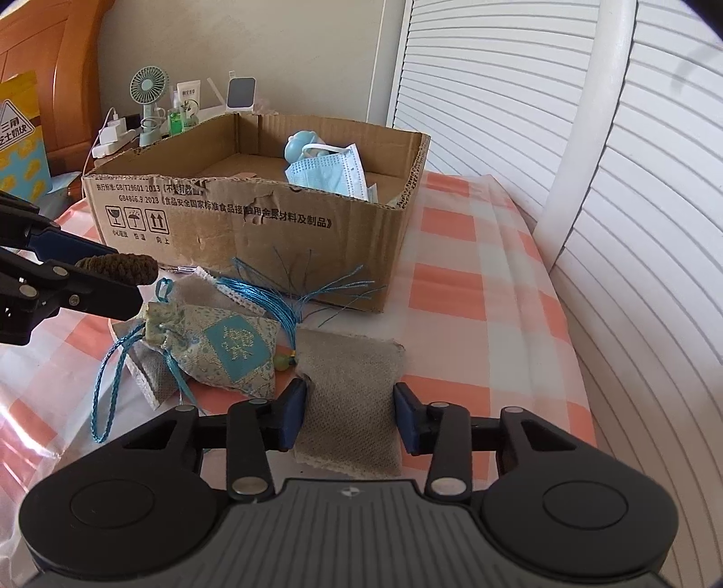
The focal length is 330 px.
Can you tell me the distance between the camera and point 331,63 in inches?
31.12

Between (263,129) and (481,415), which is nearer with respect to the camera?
(481,415)

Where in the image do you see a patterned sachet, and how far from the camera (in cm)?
[226,348], 15.5 cm

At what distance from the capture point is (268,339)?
0.172 meters

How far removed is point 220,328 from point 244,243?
6.5 cm

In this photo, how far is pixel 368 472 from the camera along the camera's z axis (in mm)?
120

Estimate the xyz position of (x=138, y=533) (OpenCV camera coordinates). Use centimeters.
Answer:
(-3.4, 3.6, 3.7)

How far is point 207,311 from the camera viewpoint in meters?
0.159

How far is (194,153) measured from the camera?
1.068 feet

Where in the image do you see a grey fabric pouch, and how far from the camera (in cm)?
[350,398], 13.1 cm

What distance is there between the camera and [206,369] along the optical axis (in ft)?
0.487

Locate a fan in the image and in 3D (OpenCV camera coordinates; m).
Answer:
[149, 104], at (-0.493, -0.508, 0.606)

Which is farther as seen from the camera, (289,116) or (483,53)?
(483,53)

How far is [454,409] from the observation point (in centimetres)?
9.6

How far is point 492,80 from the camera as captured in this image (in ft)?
1.393

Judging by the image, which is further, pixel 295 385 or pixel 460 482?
pixel 295 385

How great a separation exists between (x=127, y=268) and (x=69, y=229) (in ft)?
0.860

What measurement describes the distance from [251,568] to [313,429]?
9.3 centimetres

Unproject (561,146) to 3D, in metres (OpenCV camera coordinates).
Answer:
(0.264, -0.205, 0.322)

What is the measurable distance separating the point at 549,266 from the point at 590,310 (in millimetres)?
76
